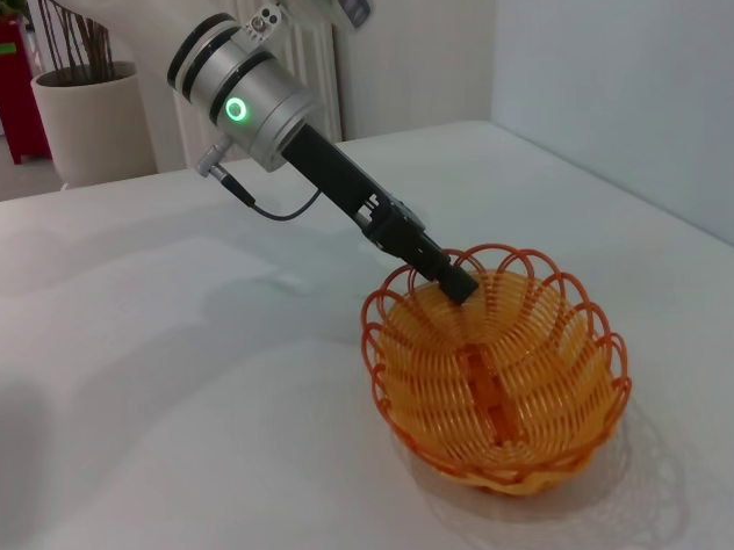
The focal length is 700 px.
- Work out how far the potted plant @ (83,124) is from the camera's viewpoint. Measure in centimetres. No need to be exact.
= 188
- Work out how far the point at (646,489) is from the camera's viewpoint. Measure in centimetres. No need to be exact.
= 33
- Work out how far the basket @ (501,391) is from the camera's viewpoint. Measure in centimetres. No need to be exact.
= 38
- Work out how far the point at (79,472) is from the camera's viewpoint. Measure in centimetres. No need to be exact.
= 37
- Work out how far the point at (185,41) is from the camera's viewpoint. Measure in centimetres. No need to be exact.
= 38
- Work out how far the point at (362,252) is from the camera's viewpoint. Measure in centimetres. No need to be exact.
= 56
